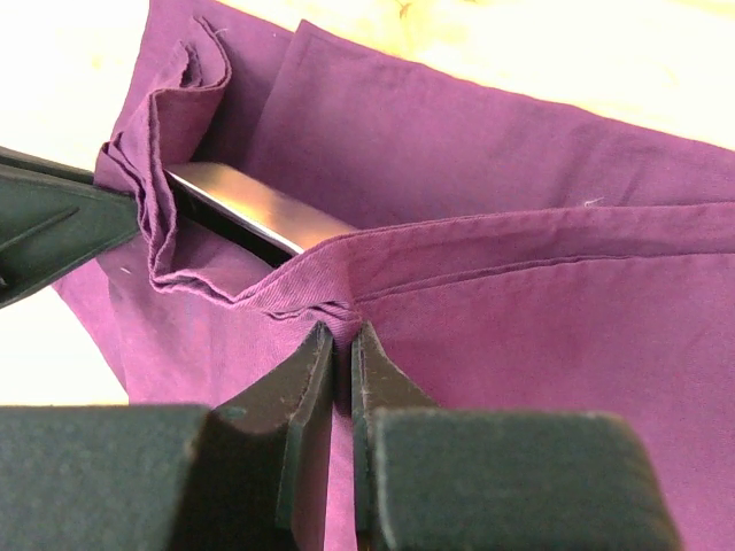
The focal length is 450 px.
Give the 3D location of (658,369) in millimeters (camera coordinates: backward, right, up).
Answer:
(-190, 126, -41)

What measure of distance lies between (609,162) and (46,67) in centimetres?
55.9

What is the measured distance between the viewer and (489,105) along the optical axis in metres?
0.230

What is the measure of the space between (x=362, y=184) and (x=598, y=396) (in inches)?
6.49

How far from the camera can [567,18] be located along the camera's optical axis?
0.698 ft

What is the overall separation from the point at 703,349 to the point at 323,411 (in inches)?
6.79

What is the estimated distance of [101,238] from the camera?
217mm

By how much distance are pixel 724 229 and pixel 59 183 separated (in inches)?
11.20

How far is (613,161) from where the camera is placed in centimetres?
19.9

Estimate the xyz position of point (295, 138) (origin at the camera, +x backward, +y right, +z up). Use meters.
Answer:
(-0.283, -0.044, 0.085)

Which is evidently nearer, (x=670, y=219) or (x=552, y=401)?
(x=670, y=219)

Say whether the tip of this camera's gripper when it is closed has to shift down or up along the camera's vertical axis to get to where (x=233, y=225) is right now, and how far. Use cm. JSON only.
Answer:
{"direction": "up", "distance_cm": 4.0}

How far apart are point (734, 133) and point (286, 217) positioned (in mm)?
187

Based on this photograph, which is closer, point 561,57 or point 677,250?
point 677,250

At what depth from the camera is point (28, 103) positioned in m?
0.499

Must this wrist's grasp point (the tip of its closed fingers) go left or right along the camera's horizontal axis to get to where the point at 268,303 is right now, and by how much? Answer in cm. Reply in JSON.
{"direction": "left", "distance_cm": 2.2}

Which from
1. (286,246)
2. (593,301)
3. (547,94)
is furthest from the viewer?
(547,94)

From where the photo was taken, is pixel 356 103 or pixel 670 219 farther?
pixel 356 103

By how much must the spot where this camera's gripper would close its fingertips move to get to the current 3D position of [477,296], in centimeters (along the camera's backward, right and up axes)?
(-4.9, 5.7, 0.9)

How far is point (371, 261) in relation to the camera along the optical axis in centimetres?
16.3

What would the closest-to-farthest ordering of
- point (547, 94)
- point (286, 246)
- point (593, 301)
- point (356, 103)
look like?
point (286, 246)
point (593, 301)
point (547, 94)
point (356, 103)

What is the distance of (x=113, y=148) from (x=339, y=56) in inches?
5.62

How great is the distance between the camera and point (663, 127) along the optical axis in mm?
193

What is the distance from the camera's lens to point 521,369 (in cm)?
20.8

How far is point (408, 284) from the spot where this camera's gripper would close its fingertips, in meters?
0.047

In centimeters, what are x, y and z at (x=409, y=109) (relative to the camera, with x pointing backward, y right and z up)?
(-25.1, 2.5, 9.2)

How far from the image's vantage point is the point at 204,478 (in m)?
0.035
